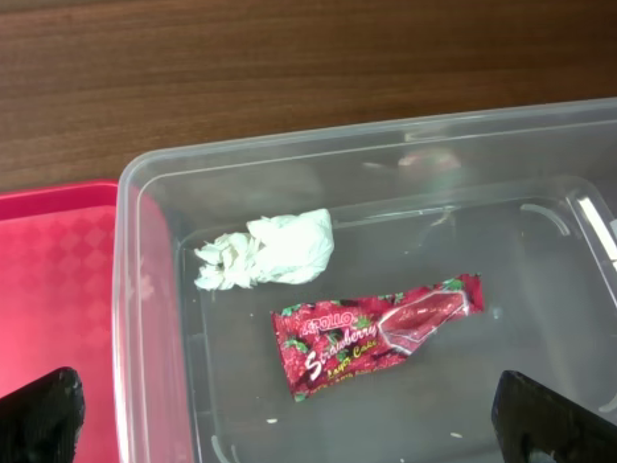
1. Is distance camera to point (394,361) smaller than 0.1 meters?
no
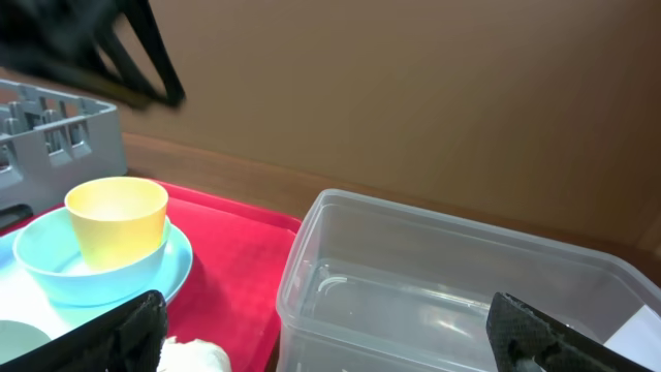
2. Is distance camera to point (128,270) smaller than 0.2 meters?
no
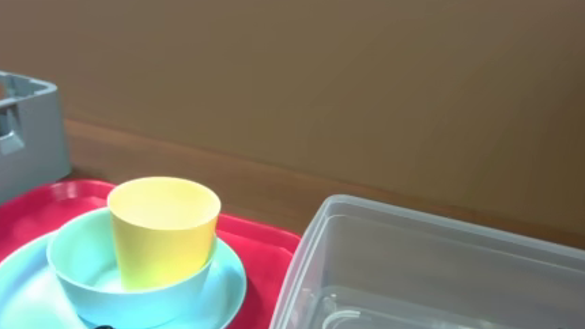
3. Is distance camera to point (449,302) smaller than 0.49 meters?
yes
